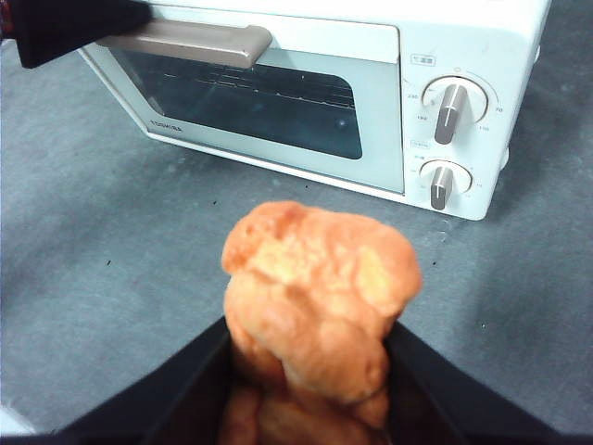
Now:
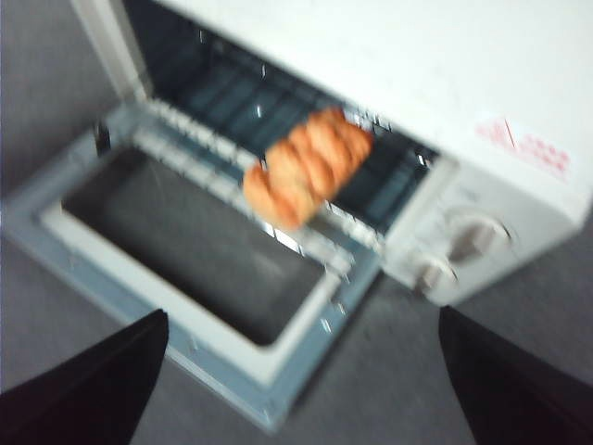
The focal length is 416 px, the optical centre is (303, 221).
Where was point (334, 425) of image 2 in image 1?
hidden
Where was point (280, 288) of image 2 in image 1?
hidden
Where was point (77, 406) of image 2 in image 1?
on the gripper
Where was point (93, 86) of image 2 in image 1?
[124, 135]
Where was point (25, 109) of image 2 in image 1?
[75, 169]
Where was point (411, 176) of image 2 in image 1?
hidden
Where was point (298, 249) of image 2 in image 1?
hidden
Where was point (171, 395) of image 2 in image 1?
hidden
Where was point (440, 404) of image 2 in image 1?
[506, 319]
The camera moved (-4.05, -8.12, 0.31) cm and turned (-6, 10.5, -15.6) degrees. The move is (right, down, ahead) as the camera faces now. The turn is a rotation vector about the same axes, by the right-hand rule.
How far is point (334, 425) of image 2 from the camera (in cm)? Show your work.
Match in image 1: hidden, so can't triangulate
Depth ~ 33.7 cm
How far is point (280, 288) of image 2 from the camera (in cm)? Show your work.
Match in image 1: hidden, so can't triangulate
Depth ~ 38.3 cm
